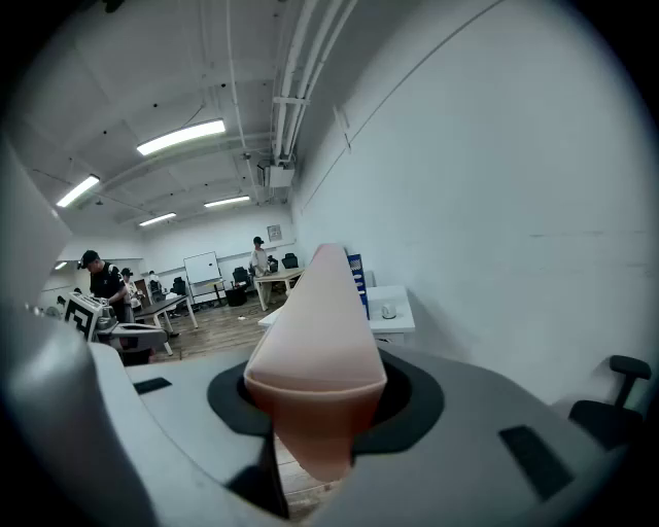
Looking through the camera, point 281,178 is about 321.0 cm away.
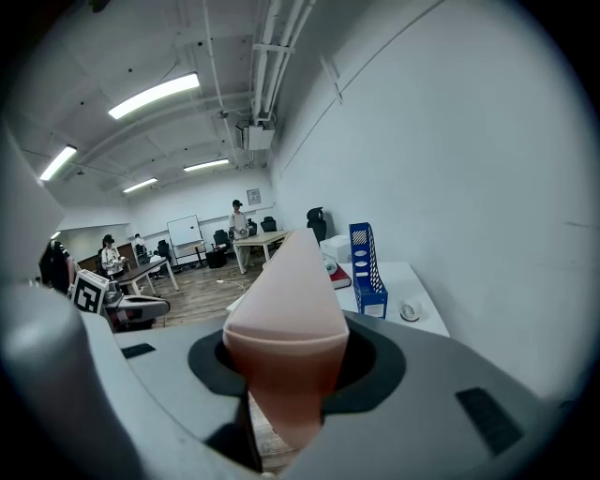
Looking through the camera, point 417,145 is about 54.8 cm away.
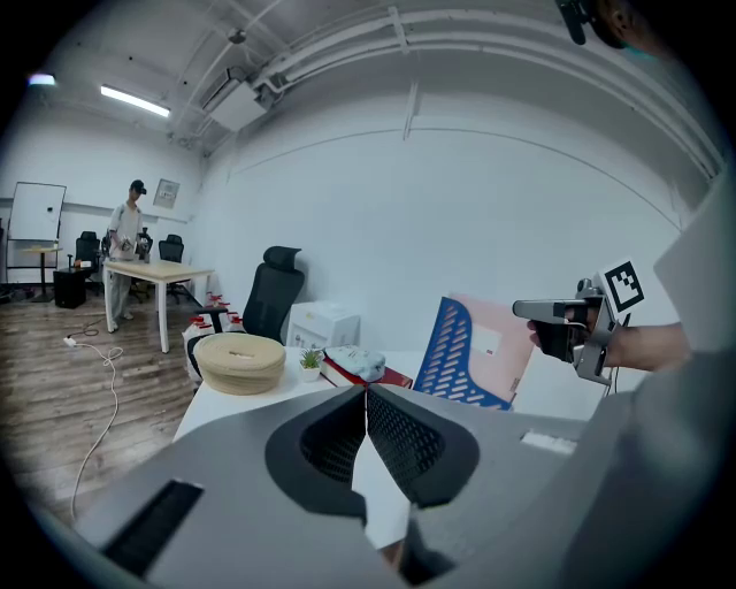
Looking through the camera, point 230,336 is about 39.8 cm away.
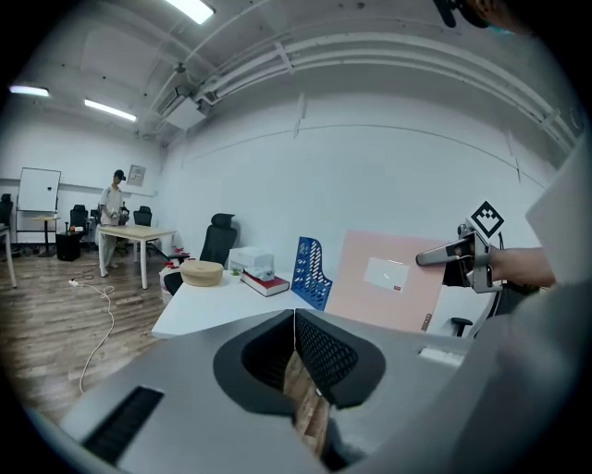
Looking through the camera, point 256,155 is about 148.6 cm away.
